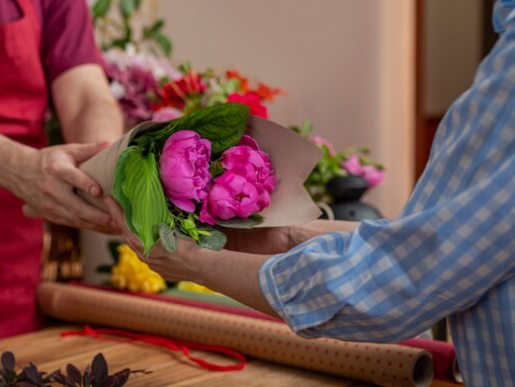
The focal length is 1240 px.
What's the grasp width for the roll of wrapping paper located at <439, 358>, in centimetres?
The roll of wrapping paper located at <439, 358>: about 4.9 cm.
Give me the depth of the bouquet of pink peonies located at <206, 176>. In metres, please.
The depth is 1.575 m.
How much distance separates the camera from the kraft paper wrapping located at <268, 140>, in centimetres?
Maybe 165.7 cm.
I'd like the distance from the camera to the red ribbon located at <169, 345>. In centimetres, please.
Maybe 192.3 cm.
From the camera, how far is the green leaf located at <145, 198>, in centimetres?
Estimated at 153.6 cm.
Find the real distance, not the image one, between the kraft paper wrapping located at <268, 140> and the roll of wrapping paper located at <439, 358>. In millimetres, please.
Close to 388 mm.
